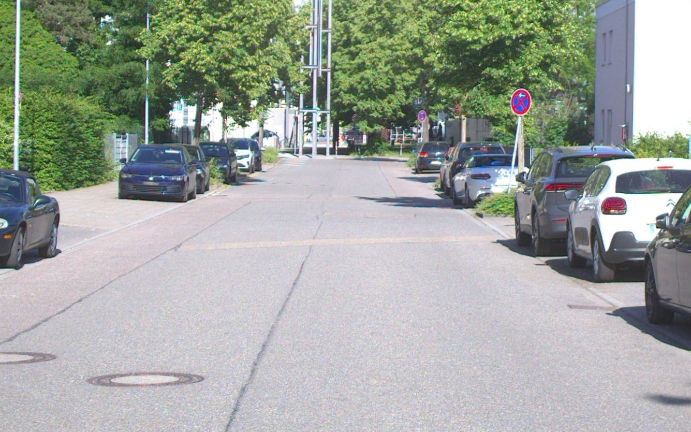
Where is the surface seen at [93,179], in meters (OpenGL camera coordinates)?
(-7.33, 1.05, -51.71)

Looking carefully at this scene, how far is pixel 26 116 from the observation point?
4953 centimetres

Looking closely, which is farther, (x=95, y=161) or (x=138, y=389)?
(x=95, y=161)

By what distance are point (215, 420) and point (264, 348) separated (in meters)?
3.91

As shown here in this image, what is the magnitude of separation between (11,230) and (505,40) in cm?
1941

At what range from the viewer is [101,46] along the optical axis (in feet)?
233

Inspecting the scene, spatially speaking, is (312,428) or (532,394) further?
(532,394)

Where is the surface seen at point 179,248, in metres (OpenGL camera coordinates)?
(-2.53, -0.50, -27.02)

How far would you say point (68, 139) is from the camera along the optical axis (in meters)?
49.6

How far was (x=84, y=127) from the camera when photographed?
49.7 m

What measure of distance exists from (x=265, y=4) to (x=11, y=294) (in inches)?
1451

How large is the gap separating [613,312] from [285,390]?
292 inches

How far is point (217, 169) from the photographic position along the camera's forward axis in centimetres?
5233

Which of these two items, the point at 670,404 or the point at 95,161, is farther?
the point at 95,161

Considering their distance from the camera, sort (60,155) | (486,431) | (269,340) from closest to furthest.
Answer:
1. (486,431)
2. (269,340)
3. (60,155)

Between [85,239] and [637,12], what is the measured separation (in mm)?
53272

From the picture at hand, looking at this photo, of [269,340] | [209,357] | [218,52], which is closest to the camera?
[209,357]

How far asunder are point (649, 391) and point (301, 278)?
9.93 m

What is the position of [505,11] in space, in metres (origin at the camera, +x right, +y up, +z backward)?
(3.59, 4.55, -39.67)

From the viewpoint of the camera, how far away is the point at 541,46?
40885 mm

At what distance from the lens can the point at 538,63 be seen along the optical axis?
133 ft

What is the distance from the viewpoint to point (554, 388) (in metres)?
12.0

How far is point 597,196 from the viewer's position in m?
23.5
